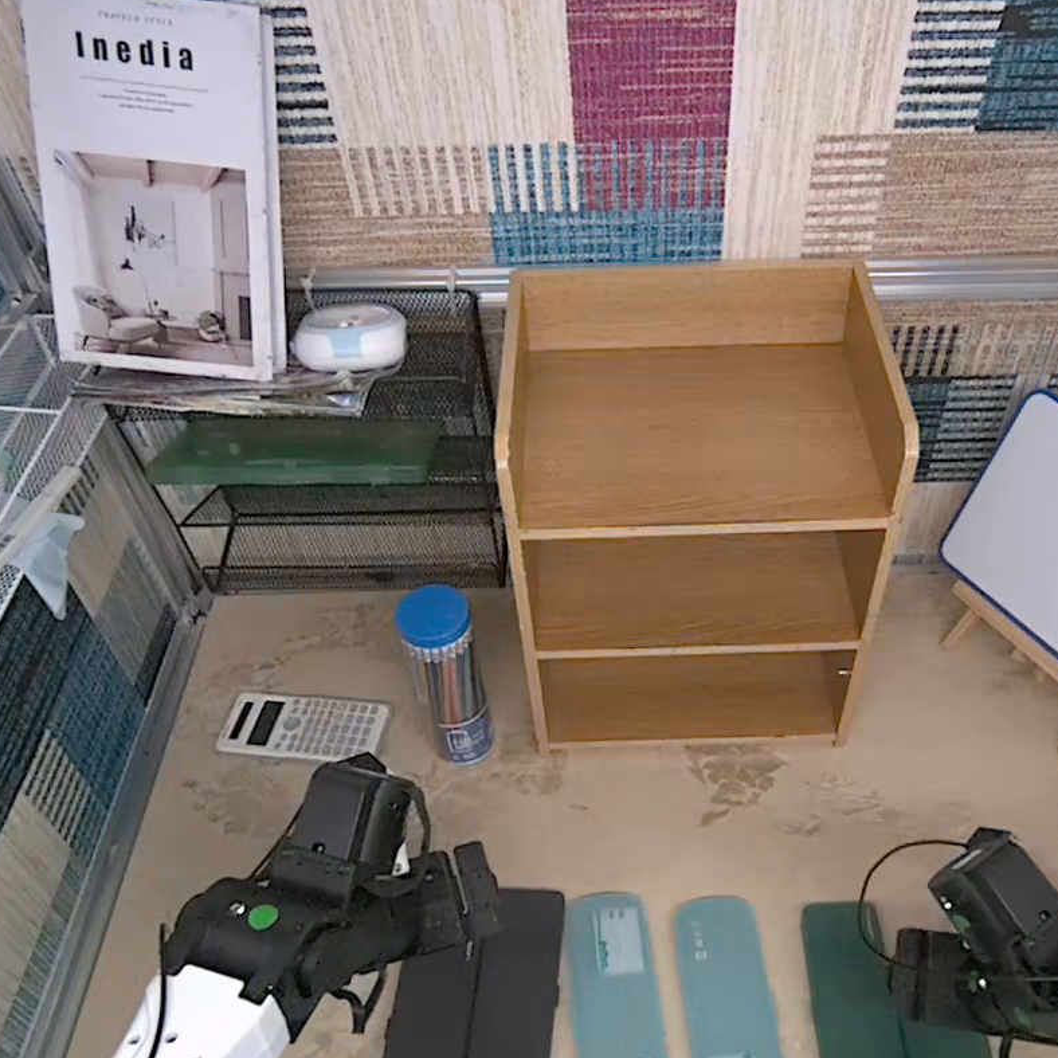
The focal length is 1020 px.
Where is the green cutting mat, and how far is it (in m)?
(206, 449), 1.013 m
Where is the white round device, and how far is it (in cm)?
(348, 337), 88.7 cm
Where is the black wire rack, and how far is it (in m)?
(379, 497), 1.182 m
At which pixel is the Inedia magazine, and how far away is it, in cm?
(163, 117), 77.5 cm
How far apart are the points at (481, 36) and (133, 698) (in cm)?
78.1
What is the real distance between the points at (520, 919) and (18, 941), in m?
0.454
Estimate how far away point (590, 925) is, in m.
0.933
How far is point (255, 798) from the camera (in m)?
1.043
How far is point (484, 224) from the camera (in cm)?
92.7
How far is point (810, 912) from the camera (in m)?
0.939
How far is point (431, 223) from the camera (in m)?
0.925
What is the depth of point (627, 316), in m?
0.952
